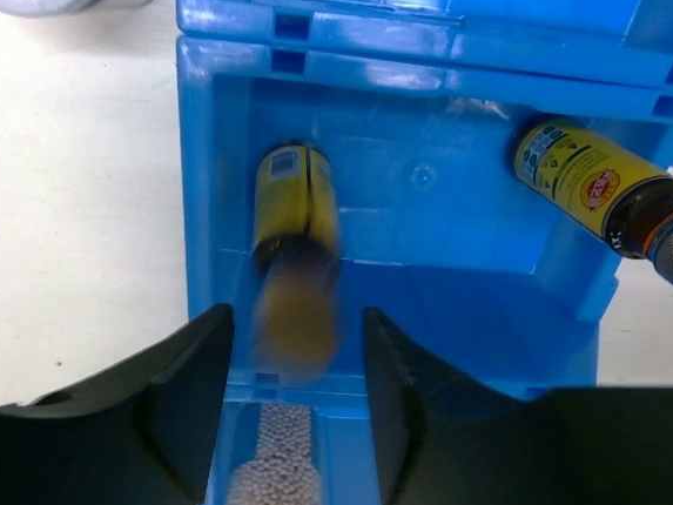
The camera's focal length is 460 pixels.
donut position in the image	Not found
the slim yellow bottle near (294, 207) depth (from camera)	20.6 centimeters
